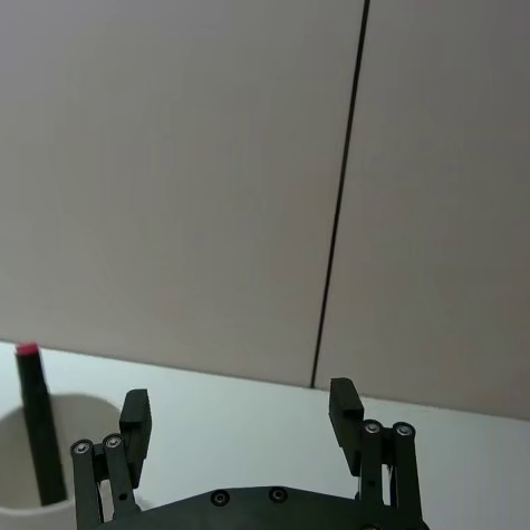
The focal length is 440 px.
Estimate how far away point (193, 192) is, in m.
0.408
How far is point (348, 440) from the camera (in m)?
0.143
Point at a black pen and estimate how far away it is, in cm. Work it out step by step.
Location: (35, 393)
Edge pixels: (26, 426), (53, 421)
Size in pixels = sqrt((53 - 26)^2 + (426 - 421)^2) = 27 px
True size: about 1.5 cm
Depth = focal length * true size / size in pixels = 440 * 1.5 / 27 = 24.4 cm
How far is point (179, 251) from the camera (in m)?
0.436
